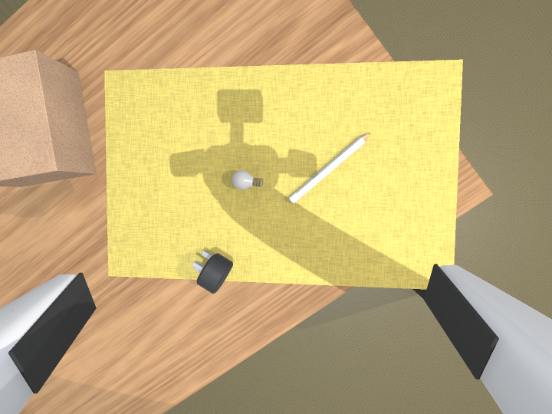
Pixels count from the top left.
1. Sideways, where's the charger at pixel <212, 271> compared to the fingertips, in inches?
2.6in to the left
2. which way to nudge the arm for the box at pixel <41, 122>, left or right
left
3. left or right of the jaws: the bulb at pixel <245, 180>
left
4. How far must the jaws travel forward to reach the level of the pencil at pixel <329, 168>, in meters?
about 0.283m
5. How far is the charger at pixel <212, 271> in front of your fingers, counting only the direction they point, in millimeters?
about 217mm
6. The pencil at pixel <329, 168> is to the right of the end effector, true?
yes
